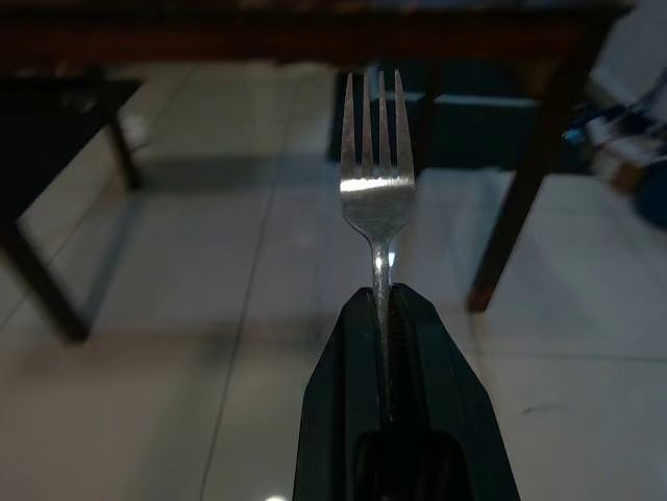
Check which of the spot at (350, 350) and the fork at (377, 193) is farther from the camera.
The fork at (377, 193)

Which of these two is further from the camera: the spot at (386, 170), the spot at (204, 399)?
The spot at (204, 399)

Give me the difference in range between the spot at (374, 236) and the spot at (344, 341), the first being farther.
Roughly 3.2 cm

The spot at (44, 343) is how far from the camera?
Roughly 91.5 cm

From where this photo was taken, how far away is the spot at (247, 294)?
Roughly 101.3 cm

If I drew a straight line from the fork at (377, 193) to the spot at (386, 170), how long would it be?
Roughly 0.9 cm

